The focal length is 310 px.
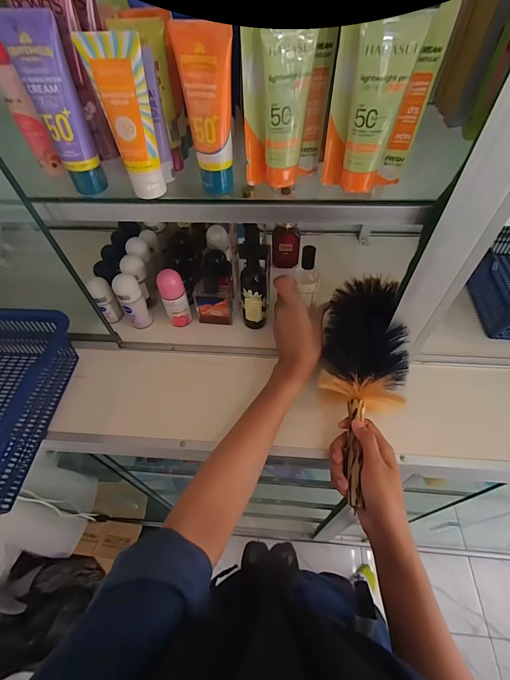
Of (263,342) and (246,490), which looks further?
(263,342)

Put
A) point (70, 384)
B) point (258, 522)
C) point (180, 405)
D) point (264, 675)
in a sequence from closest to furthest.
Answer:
point (264, 675) → point (70, 384) → point (180, 405) → point (258, 522)

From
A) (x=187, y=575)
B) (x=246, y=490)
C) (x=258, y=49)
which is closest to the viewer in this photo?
(x=258, y=49)

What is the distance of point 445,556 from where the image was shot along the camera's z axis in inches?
46.23

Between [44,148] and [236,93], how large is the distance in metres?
0.225

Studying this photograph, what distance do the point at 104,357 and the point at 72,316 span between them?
392mm

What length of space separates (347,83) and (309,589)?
57.1cm

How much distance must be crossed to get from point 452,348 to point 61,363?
2.326 ft

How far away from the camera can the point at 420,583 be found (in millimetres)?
311

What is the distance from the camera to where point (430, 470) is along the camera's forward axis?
2.606 feet

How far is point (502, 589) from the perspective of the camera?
42.24 inches

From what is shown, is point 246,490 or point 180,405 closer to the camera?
point 246,490

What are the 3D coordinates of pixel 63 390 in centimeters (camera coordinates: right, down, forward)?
(-28.4, 7.5, 46.6)

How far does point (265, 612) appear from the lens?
257 millimetres

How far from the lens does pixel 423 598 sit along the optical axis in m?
0.310

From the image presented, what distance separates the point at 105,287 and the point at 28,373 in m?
0.183

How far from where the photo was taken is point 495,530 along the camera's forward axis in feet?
3.837

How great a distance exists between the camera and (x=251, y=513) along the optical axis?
1001mm

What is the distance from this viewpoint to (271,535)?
42.98 inches

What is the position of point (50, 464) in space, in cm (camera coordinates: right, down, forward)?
(-72.8, 44.4, 111.6)

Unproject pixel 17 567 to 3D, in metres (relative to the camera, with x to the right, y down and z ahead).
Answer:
(-0.790, 0.758, 1.043)

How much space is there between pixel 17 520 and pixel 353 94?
131.5cm
